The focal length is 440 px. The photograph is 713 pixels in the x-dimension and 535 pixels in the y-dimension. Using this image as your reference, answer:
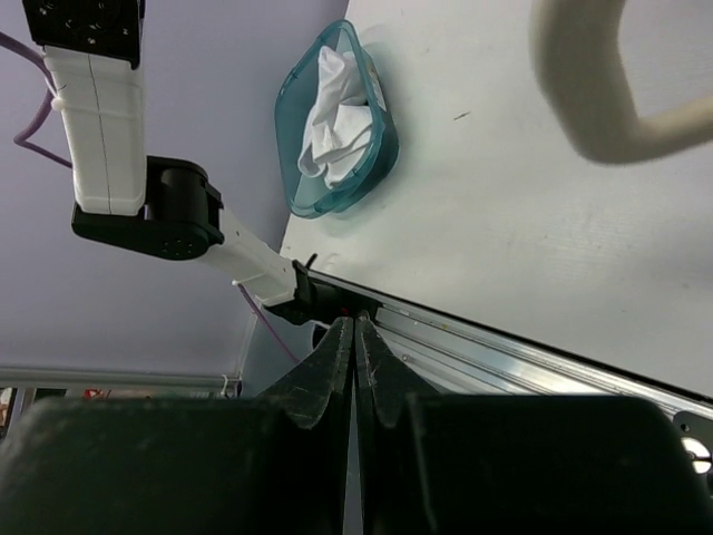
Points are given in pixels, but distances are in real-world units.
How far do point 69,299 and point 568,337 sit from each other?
79.3 centimetres

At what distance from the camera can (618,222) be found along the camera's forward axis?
0.46 meters

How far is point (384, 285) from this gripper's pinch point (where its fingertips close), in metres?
0.55

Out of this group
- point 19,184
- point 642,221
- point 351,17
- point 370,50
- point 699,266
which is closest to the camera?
point 699,266

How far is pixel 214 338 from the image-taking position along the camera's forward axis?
95.6 centimetres

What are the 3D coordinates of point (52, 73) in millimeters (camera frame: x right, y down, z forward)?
(-195, -125, 281)

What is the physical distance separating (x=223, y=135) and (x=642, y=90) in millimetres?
723

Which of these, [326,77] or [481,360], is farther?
[326,77]

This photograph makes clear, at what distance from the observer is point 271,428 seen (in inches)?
1.61

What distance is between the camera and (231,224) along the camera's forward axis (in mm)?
524

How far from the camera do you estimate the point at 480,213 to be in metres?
0.59

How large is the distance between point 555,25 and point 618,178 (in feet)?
0.79

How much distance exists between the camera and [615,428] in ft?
0.10

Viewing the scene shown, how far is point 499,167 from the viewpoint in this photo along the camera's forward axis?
1.917ft

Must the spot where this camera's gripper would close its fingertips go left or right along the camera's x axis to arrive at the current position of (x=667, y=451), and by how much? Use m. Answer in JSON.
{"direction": "right", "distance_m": 0.025}

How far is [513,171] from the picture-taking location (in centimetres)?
56.7

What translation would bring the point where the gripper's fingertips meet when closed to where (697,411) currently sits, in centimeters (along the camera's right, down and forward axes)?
(30.5, 10.9, 23.1)

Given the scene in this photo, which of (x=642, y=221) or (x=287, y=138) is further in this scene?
(x=287, y=138)

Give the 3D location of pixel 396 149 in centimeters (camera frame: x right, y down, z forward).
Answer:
(7.0, -19.3, 72.9)

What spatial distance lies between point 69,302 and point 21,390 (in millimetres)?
245

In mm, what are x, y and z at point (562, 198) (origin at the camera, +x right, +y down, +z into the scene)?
(244, -79, 511)

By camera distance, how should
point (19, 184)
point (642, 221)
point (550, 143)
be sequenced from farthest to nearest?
1. point (19, 184)
2. point (550, 143)
3. point (642, 221)

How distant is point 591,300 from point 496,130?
0.872 feet

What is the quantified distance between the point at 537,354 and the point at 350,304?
0.33 metres

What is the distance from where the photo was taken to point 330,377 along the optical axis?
0.09 m

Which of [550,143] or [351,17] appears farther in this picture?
[351,17]

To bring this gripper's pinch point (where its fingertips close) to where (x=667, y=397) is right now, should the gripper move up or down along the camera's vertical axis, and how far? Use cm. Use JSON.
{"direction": "down", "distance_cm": 10.2}
